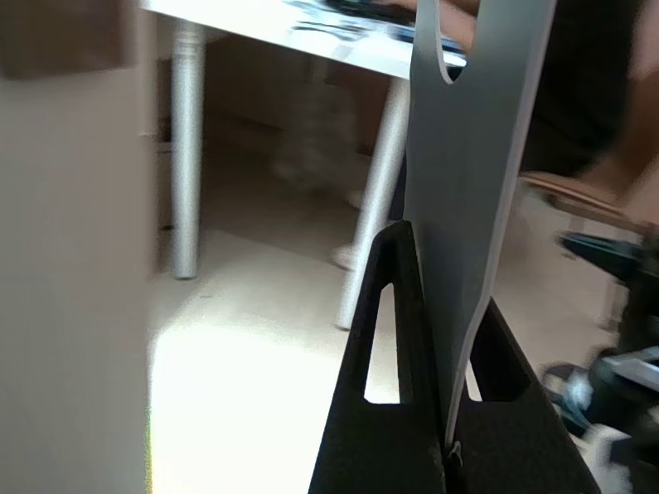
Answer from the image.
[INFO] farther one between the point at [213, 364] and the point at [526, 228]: point at [526, 228]
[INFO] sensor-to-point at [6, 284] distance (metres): 0.357
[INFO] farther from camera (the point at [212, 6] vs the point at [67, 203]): point at [212, 6]
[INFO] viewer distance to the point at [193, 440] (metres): 1.141
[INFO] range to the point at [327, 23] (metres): 1.150
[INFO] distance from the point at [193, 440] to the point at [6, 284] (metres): 0.875
